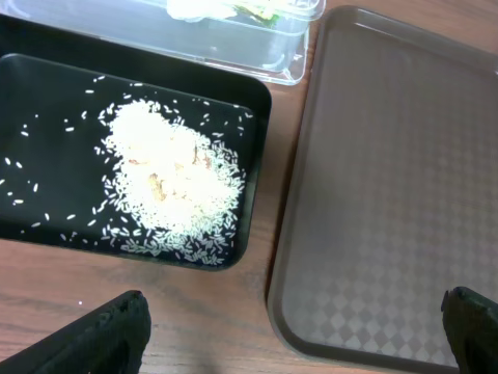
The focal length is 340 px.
The lateral offset of the black tray at <32, 65> from the gripper fingertips is 25.1 cm left.
The brown serving tray at <412, 223> sits 29.5 cm from the gripper's fingertips.
To point straight at the black tray at <32, 65>, the robot's hand shifts in its camera picture up.
The along-axis distance from the fingertips to the black tray at <32, 65> works out to 26.7 cm.
